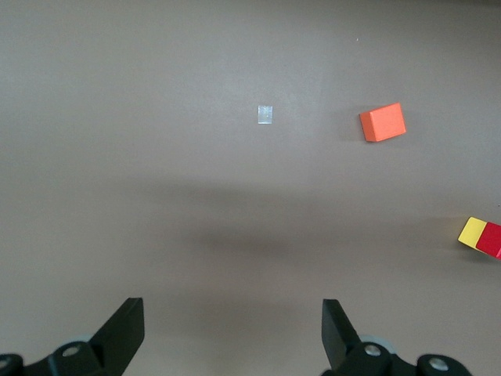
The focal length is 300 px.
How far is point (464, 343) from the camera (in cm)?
59.8
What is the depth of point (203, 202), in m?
0.550
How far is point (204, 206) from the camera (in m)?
0.551
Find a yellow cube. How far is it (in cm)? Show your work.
Location: (471, 231)
Edges: (467, 245), (479, 220)
Size in the image = √((479 − 467)² + (245 − 220)²) = 28 px
Physical size ≈ 5.0 cm
Distance = focal length × physical size ÷ size in the image = 300 × 5.0 ÷ 28 = 53.6 cm
